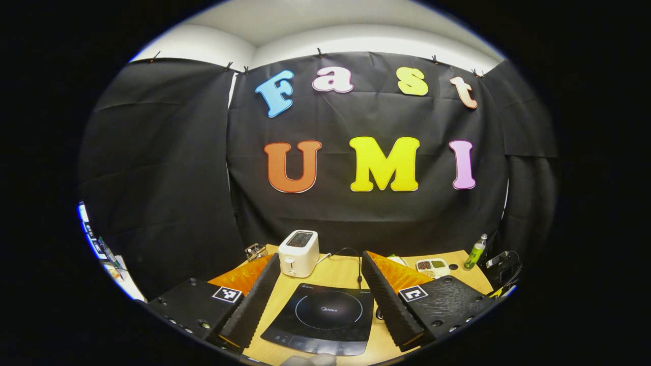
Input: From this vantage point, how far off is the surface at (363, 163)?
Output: The camera is 28.6 in from the surface at (363, 163).
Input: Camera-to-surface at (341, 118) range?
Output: It's 28.5 in away.
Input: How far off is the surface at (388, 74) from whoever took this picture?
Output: 25.7 in, roughly.
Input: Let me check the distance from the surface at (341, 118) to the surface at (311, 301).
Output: Close to 33.4 in.
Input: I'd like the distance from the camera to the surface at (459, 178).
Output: Roughly 24.1 in from the viewpoint.
